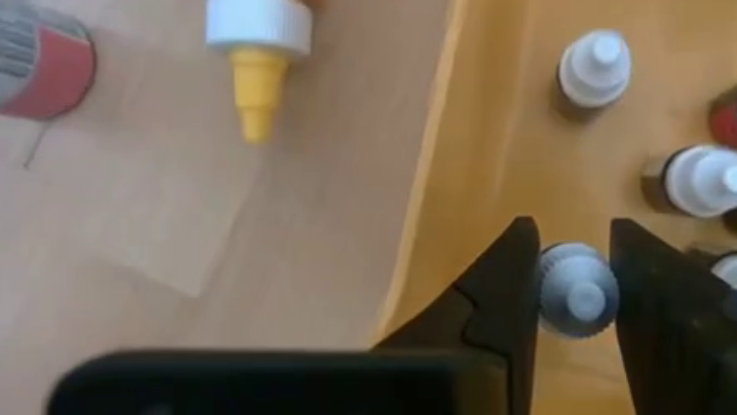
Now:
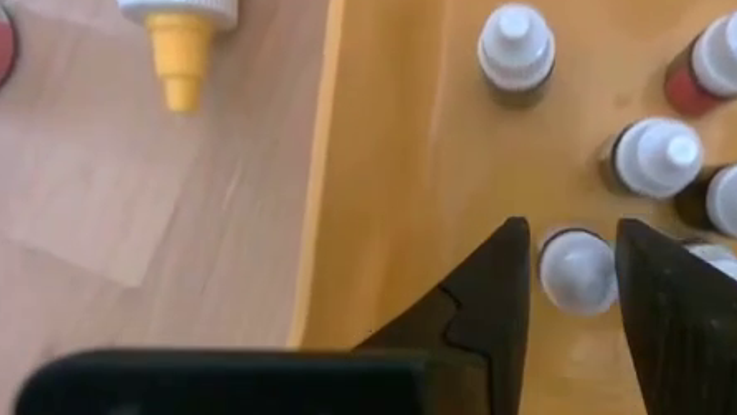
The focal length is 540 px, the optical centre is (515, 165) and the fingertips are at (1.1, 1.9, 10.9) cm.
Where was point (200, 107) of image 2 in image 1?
[271, 136]
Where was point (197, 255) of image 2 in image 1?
[255, 270]
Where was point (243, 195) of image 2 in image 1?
[300, 217]
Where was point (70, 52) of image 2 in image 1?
[145, 71]
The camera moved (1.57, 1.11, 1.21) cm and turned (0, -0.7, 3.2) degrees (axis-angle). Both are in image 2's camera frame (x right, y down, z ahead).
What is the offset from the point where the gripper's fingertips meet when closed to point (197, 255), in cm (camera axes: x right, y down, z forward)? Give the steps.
In image 1: (255, 270)
Lens distortion: small
With the camera's turn undone = (255, 270) rotated by (0, 0.7, -3.2) degrees = (269, 283)
Parallax in x = 269 − 197 = 72 px
Pixels from centre = 269 − 515 = -246 px
Depth = (focal length × move right − pixels from centre × move ahead) / parallax = (540 × 1.57 − (-246) × 1.21) / 72 = (847.8 − (-297.66)) / 72 = 1145.46 / 72 = 15.9 cm
Right of the camera = (x − centre x) × depth / focal length = (197 − 515) × 15.9 / 540 = -9.4 cm
Down from the camera = (y − centre y) × depth / focal length = (255 − 165) × 15.9 / 540 = 2.6 cm
From the fingertips = (right, down, depth) − fingertips = (-9.4, 2.6, 15.9) − (1.1, 1.9, 10.9) = (-10.5, 0.7, 5.0) cm
Between the fingers? no
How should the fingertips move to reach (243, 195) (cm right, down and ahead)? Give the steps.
In image 1: (300, 217)
Lens distortion: small
With the camera's turn undone = (300, 217) rotated by (0, 0.7, -3.2) degrees = (311, 228)
Parallax in x = 311 − 243 = 68 px
Pixels from centre = 311 − 515 = -204 px
Depth = (focal length × move right − pixels from centre × move ahead) / parallax = (540 × 1.57 − (-204) × 1.21) / 68 = (847.8 − (-246.84)) / 68 = 1094.64 / 68 = 16.1 cm
Right of the camera = (x − centre x) × depth / focal length = (243 − 515) × 16.1 / 540 = -8.1 cm
Down from the camera = (y − centre y) × depth / focal length = (195 − 165) × 16.1 / 540 = 0.9 cm
From the fingertips = (right, down, depth) − fingertips = (-8.1, 0.9, 16.1) − (1.1, 1.9, 10.9) = (-9.2, -1.0, 5.2) cm
Between the fingers? no
